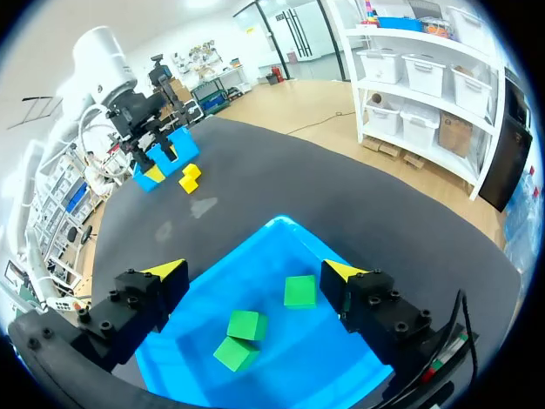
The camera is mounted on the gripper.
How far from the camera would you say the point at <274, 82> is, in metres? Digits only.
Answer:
3.518
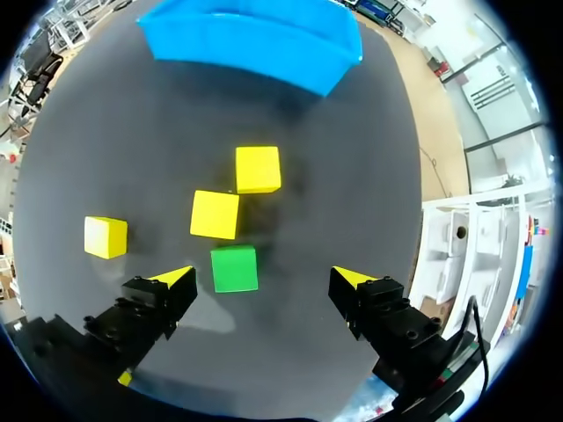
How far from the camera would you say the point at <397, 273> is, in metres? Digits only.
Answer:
0.163
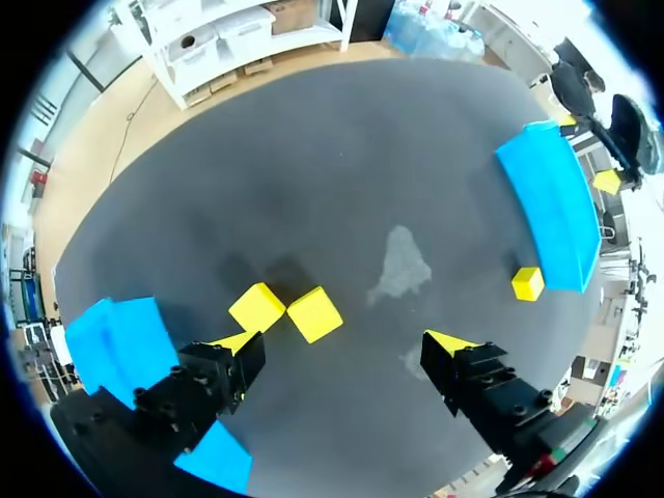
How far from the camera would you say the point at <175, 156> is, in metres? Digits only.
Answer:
0.168
